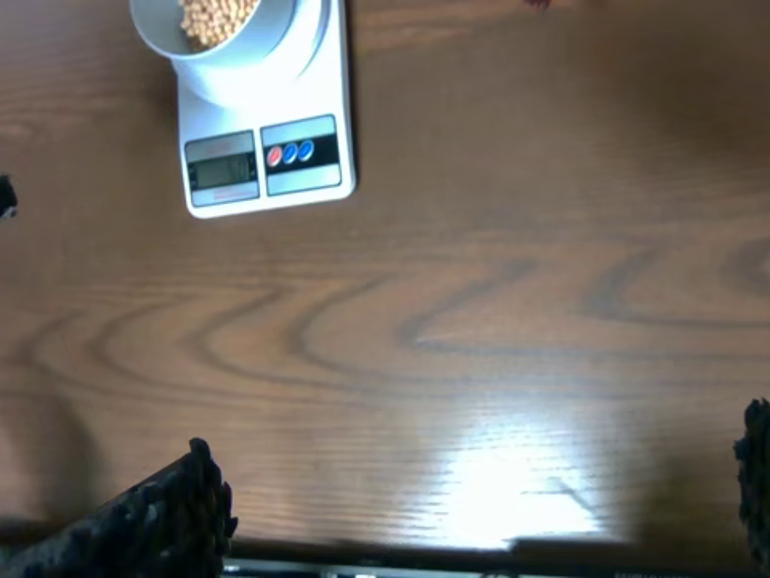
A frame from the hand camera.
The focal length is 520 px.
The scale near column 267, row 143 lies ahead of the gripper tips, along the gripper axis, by 348 millimetres.
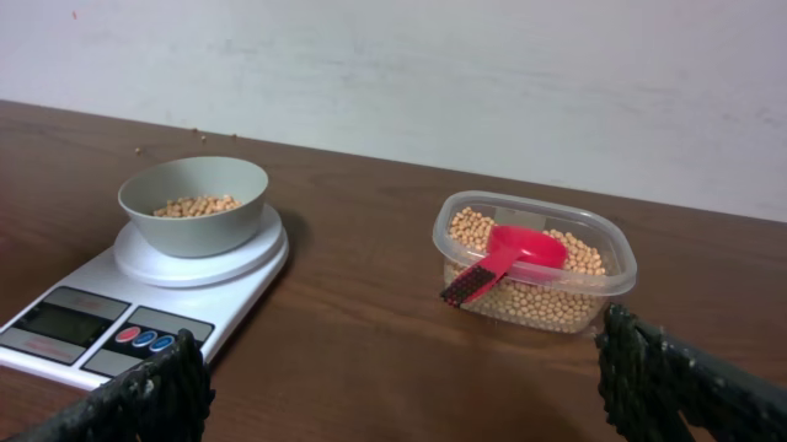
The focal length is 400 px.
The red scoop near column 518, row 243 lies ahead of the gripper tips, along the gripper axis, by 217 millimetres.
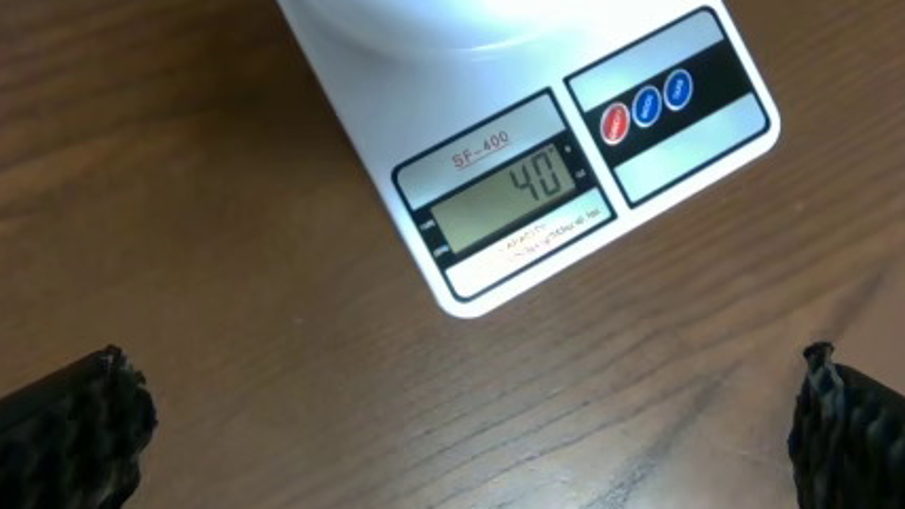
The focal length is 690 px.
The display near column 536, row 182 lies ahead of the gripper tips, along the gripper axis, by 154 millimetres.
